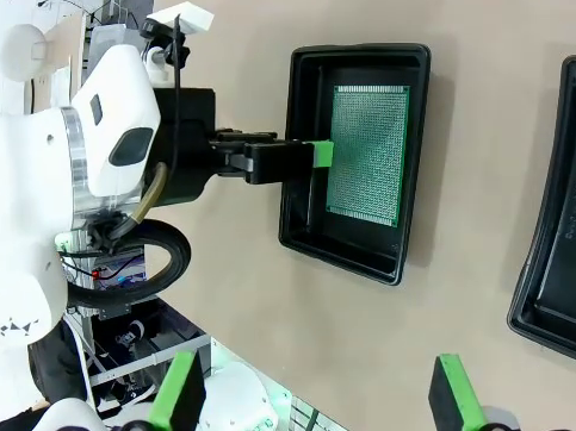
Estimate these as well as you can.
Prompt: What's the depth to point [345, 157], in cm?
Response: 38.5 centimeters

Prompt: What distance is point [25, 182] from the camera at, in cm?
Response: 22.3 centimeters

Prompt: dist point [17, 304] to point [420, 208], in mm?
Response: 304 millimeters

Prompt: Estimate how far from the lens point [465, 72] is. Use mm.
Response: 294 millimeters

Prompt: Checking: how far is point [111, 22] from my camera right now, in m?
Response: 2.804 meters

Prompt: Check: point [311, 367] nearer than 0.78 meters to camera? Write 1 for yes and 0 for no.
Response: 1

